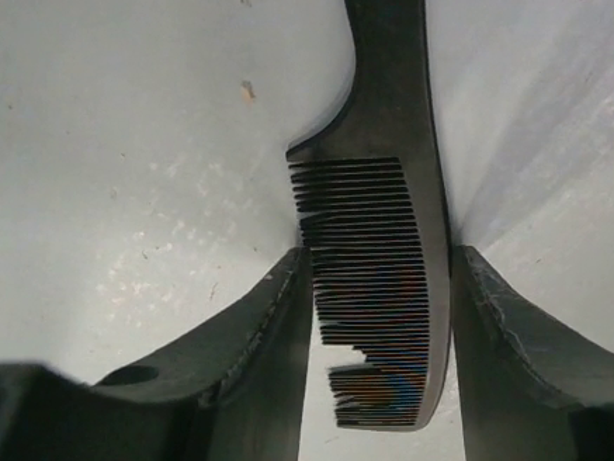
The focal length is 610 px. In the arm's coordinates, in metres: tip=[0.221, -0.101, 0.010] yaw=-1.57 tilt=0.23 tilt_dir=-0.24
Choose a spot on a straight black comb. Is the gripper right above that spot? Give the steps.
Straight black comb: pixel (368, 189)
Where the gripper would land: (385, 263)
Gap right in the image ≈ -0.004 m
Gap up in the image ≈ 0.023 m
Image right, in the arm's axes = (cos(yaw), sin(yaw)) = (cos(-1.57), sin(-1.57)) = (0.001, -1.000)
Image up, in the arm's axes = (-sin(yaw), cos(yaw)) = (1.000, 0.001)
Move = gap right × image right + gap up × image up = -0.004 × (0.001, -1.000) + 0.023 × (1.000, 0.001) = (0.023, 0.004) m
Target = tip + move = (0.221, -0.101) + (0.023, 0.004) = (0.244, -0.097) m
Length of the move = √(0.023² + 0.004²) = 0.023 m
Lined up (within 0.02 m)? 0.023 ≥ 0.02, so no
